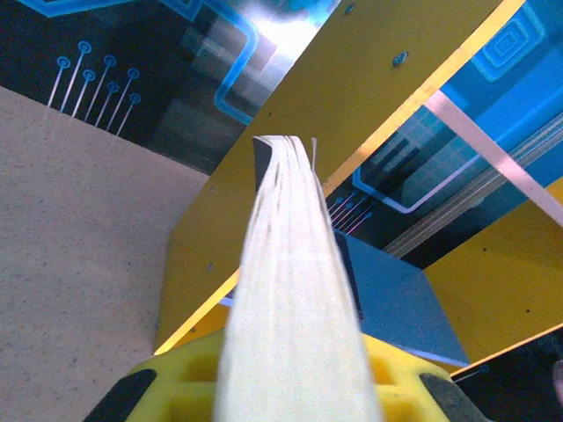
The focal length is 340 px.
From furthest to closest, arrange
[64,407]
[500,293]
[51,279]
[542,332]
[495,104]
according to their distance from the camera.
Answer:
[495,104] → [500,293] → [542,332] → [51,279] → [64,407]

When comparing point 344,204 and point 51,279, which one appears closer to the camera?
point 51,279

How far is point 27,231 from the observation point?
0.41m

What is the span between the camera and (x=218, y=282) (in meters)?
0.34

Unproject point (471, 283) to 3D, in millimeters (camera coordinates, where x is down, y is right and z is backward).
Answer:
(136, 353, -633)

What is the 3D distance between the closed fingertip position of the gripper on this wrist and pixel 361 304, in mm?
429

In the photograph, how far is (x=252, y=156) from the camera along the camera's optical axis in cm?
38.4

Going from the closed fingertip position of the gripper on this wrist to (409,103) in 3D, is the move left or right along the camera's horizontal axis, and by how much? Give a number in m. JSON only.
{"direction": "right", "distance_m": 0.080}

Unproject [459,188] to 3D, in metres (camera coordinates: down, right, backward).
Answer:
(-0.057, 0.461, -0.880)

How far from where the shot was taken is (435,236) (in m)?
0.93

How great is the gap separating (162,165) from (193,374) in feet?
2.06

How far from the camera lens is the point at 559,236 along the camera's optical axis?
1.793ft

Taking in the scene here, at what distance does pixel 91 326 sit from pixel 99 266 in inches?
3.19

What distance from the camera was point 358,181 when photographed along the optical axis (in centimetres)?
81.3

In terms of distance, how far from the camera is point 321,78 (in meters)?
0.32

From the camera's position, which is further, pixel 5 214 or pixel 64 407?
pixel 5 214

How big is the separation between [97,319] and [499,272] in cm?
63.4

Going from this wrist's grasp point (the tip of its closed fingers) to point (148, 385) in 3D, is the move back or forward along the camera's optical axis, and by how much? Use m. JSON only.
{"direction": "back", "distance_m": 0.035}

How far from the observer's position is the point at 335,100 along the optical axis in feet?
0.93

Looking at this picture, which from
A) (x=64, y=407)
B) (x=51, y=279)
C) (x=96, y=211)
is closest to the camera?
(x=64, y=407)

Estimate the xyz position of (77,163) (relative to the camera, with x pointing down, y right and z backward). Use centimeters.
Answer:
(-7.3, -31.3, -52.3)

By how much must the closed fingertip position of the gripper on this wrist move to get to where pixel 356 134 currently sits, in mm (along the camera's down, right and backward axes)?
(-88, 52, -149)

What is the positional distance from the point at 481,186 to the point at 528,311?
38.0 cm

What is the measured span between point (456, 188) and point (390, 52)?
2.416 ft

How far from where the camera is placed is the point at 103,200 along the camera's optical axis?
1.668 ft

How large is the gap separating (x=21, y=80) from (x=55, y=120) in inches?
2.77

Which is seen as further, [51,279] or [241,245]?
[51,279]
